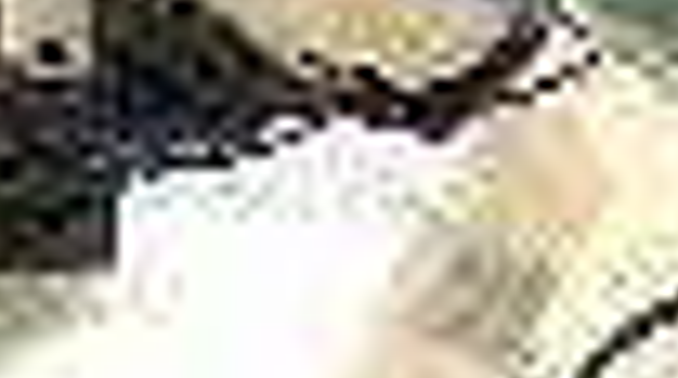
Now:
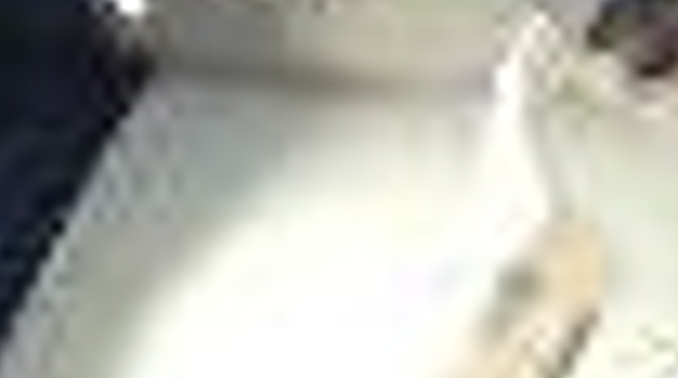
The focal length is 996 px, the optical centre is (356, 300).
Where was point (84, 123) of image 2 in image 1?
hidden
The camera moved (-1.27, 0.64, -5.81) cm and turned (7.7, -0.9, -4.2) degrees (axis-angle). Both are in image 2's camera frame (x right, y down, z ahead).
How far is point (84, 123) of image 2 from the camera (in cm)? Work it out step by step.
In image 1: hidden, so can't triangulate
Estimated depth: about 398.3 cm
